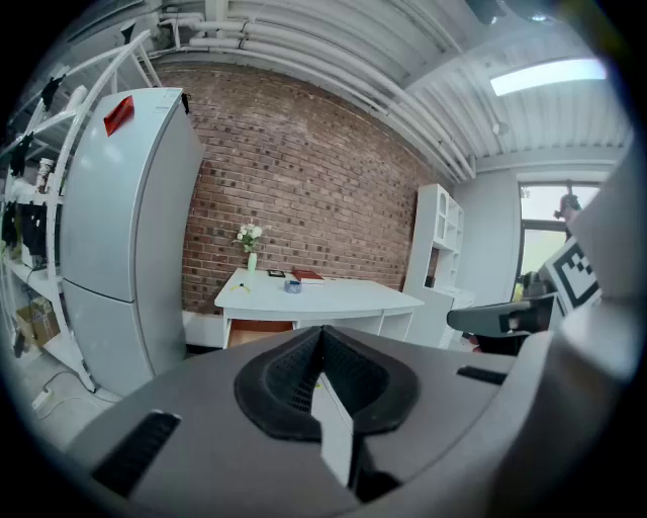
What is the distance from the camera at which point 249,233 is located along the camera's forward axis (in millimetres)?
899

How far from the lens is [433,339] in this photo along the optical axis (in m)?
1.24

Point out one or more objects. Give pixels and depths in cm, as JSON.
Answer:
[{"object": "distant desk", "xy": [334, 296], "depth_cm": 79.7}]

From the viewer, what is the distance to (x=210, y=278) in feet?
2.99

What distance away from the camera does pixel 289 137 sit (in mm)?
989

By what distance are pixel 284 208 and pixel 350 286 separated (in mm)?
746

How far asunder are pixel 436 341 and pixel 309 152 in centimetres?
209.7

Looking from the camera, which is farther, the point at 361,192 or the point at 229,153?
the point at 361,192

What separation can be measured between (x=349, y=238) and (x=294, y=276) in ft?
1.95

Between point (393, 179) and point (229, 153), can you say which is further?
point (393, 179)

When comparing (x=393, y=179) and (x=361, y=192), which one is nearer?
(x=361, y=192)

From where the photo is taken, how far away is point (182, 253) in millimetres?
761

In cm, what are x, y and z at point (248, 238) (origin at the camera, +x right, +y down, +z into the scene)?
(-46.8, -11.4, 90.0)

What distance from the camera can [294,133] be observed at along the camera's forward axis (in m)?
1.00

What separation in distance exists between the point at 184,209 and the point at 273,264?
0.68 metres

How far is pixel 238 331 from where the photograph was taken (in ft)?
2.02

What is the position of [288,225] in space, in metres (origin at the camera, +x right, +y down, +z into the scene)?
(-0.252, -0.231, 1.098)

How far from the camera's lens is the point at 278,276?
0.97 meters
